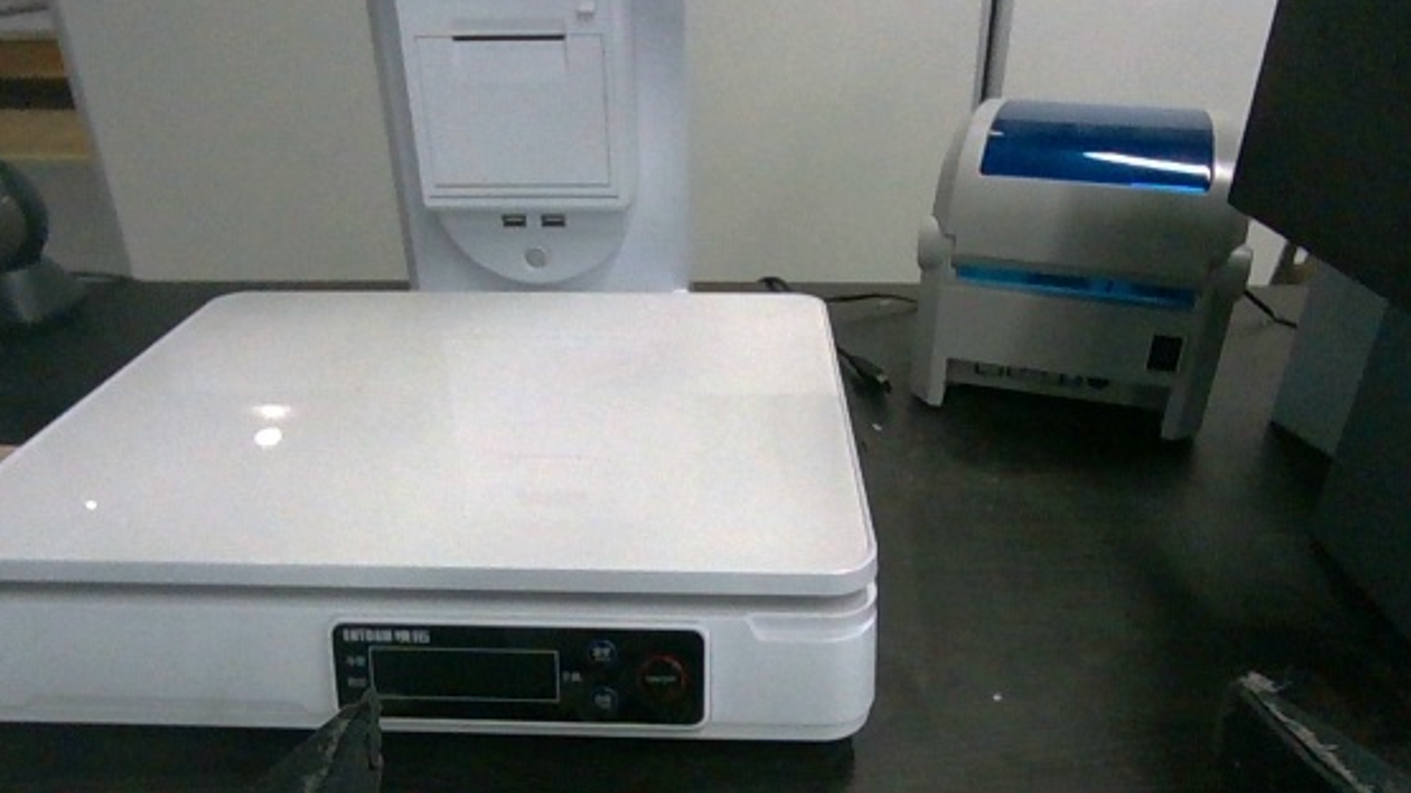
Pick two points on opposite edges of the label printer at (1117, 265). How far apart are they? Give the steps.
Real size ≈ 18.3 cm
Endpoints: (921, 236), (1246, 284)
Size in the image = √((1246 - 921)² + (284 - 236)²) = 329 px
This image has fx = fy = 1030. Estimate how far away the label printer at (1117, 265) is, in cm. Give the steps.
Distance = focal length × real size / size in the image = 1030 × 18.3 / 329 = 57.3 cm
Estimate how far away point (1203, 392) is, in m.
0.61
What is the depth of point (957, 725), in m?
0.41
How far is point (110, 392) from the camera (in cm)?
48.0
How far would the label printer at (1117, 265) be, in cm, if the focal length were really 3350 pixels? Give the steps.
Distance = focal length × real size / size in the image = 3350 × 18.3 / 329 = 186.3 cm
